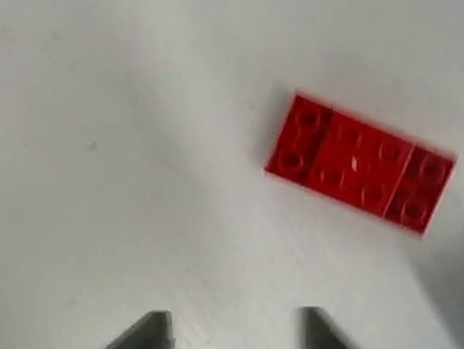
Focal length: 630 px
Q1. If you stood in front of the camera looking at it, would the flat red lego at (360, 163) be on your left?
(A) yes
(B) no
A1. A

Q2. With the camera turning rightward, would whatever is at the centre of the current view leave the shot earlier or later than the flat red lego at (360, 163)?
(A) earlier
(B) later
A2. A

